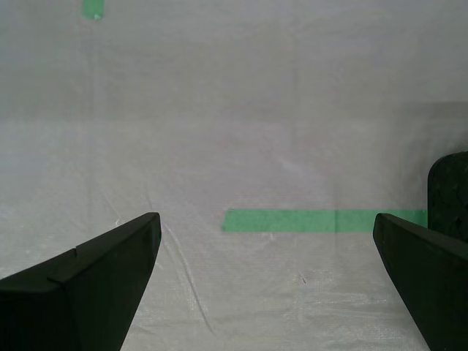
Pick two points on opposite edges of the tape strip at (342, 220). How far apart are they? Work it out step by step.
Real size ≈ 17.4 cm
Endpoints: (224, 220), (427, 220)
Apparent size = 427 − 224 = 203 px
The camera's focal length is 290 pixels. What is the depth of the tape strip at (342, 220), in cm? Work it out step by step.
Distance from the camera = focal length × real size ÷ apparent size = 290 × 17.4 ÷ 203 = 24.9 cm
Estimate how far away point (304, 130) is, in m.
0.242
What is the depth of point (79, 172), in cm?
24.1
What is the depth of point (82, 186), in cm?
24.1
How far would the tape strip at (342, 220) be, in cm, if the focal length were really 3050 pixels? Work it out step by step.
Distance from the camera = focal length × real size ÷ apparent size = 3050 × 17.4 ÷ 203 = 261.4 cm
